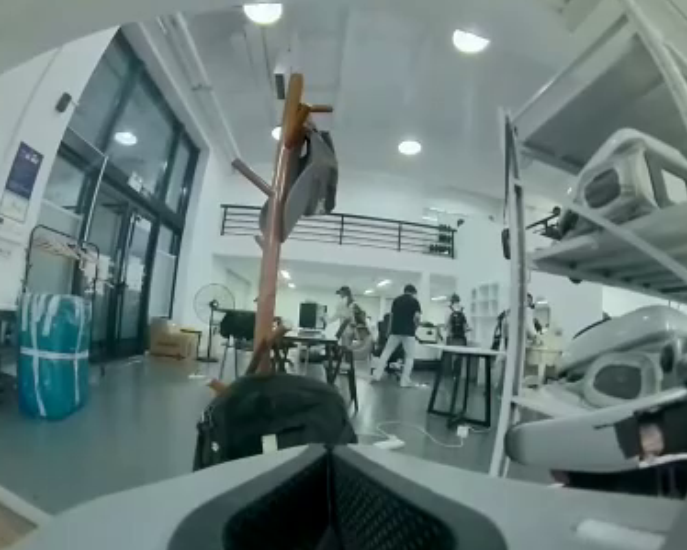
Please report the distance between the lens and the backpack near (x=274, y=412).
Estimated at 38 centimetres.
Please report the distance between the lens and the point at (x=223, y=412).
Estimated at 31 centimetres.
Please report the distance between the lens and the point at (x=410, y=183).
Estimated at 676 centimetres.
Please report the distance between the lens and the point at (x=368, y=72).
Estimated at 432 centimetres.
Please report the distance between the lens and the point at (x=434, y=453).
Estimated at 168 centimetres.
Please report the distance between the lens and the point at (x=236, y=102).
Estimated at 480 centimetres.
Which one is farther, camera-wise: the point at (x=460, y=420) or the point at (x=362, y=227)?
The point at (x=362, y=227) is the more distant one.
